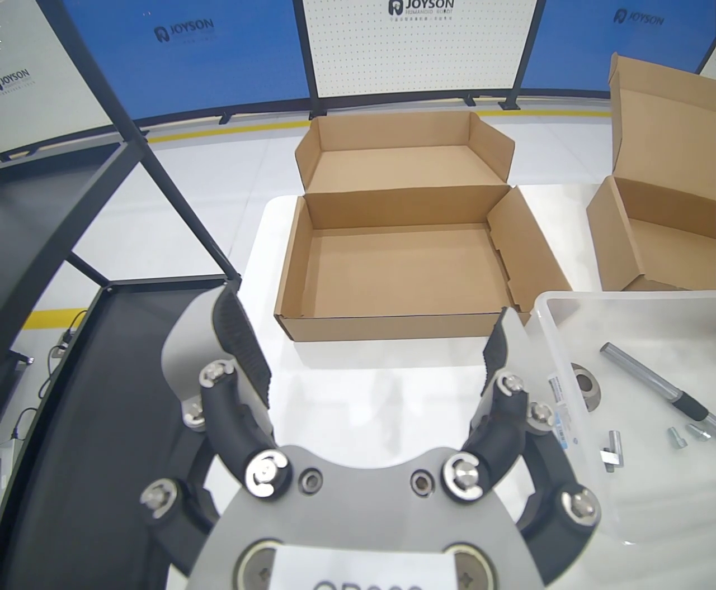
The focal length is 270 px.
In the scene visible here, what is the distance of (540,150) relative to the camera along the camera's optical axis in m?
1.37

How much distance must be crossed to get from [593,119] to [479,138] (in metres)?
1.86

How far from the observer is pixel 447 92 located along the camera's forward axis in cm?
152.0

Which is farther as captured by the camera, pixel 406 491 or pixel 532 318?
pixel 532 318

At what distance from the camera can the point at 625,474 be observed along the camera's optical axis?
9.45 inches

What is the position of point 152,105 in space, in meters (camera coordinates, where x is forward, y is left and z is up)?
(1.403, 1.117, 1.066)

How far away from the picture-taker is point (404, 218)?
1.371 ft

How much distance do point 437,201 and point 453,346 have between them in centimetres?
21.8

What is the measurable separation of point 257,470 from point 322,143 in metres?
0.54

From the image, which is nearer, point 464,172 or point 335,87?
point 464,172

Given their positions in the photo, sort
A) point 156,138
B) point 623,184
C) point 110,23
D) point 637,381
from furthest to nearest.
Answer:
1. point 156,138
2. point 110,23
3. point 623,184
4. point 637,381

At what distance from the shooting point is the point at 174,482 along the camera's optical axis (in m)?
0.07

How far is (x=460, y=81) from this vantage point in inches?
58.46

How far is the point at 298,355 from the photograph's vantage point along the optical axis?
1.045 feet

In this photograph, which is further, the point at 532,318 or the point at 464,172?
the point at 464,172

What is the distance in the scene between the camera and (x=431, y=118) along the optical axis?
483mm

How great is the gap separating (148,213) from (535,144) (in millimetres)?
1988

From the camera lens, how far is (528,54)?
1.38 metres

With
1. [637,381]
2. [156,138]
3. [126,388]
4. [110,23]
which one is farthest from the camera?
[156,138]

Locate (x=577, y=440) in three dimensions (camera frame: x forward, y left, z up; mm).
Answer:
(187, -167, -107)

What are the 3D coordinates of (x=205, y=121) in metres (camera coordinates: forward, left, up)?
(1.541, 0.880, 1.047)

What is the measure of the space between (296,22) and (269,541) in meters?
1.81

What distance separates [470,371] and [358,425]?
0.14m
